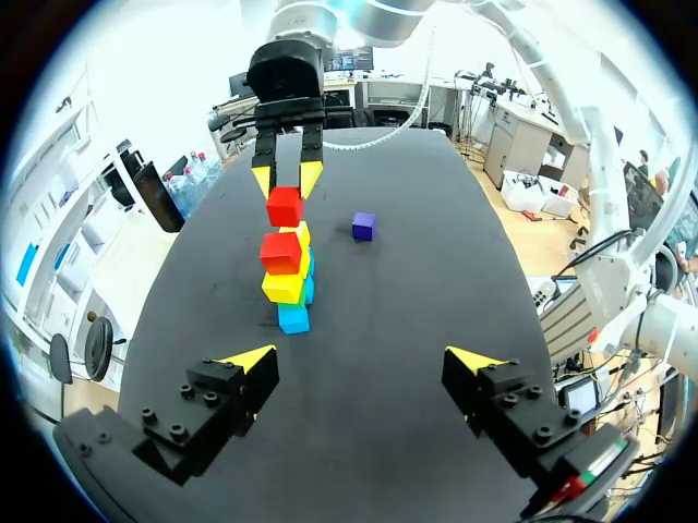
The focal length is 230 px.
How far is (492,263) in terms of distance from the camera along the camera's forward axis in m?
0.320

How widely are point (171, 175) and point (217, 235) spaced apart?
6.481 ft

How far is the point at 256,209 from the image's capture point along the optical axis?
42.6 centimetres

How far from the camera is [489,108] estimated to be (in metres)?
1.515

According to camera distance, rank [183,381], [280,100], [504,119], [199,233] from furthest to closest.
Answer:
1. [504,119]
2. [199,233]
3. [183,381]
4. [280,100]

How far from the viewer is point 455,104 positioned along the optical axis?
1.974 meters

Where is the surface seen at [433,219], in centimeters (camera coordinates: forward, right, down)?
(38.3, 13.0, -8.2)

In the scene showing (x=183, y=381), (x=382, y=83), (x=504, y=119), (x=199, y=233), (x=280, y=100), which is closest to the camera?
(x=280, y=100)

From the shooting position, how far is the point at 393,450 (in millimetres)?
181

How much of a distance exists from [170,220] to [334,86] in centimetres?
198.6

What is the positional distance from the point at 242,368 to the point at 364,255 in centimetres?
28.1

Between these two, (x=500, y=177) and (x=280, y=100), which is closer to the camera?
(x=280, y=100)

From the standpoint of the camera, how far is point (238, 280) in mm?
321

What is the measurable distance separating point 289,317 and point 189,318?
0.625 feet

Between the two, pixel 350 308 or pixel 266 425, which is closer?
pixel 266 425

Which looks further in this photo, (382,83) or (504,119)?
(382,83)

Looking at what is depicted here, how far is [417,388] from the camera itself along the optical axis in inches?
8.80

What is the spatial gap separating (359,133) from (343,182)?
30.5 cm

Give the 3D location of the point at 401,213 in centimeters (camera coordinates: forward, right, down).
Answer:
(39.6, 7.5, -9.5)

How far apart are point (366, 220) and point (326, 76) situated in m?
2.792

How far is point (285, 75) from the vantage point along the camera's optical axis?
0.480ft

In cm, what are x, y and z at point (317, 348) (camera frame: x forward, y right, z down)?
(25.8, -5.0, 9.7)

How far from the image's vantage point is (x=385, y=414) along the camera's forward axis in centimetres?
20.8
